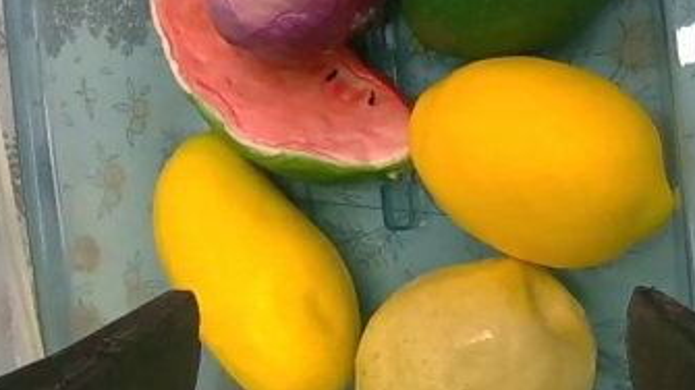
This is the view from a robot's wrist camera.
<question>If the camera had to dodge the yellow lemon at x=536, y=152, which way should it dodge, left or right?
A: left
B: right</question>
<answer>A</answer>
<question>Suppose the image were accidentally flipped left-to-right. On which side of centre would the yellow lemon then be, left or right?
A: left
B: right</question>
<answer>A</answer>
